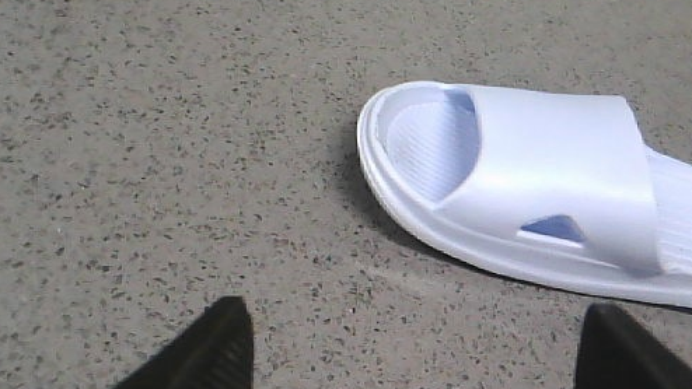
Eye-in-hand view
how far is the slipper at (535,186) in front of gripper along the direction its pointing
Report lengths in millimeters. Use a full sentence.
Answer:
The approach-axis offset between the TCP and the slipper at (535,186) is 161 mm.
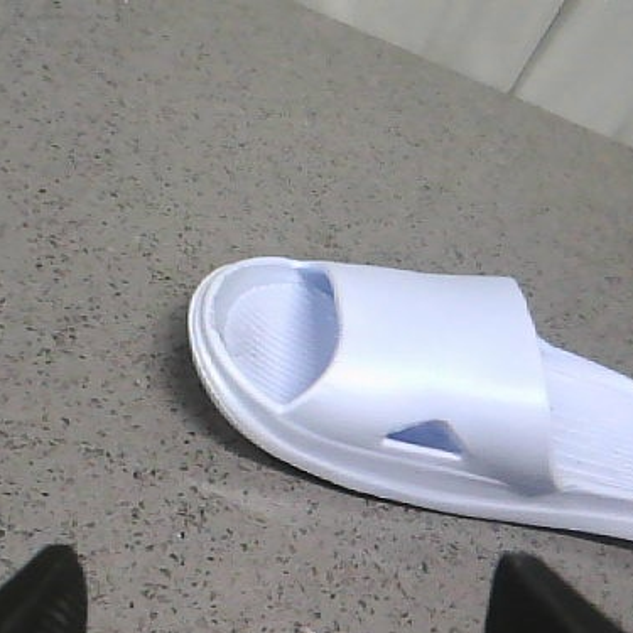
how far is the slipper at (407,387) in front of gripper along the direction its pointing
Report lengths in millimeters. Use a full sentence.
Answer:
The approach-axis offset between the TCP and the slipper at (407,387) is 162 mm.
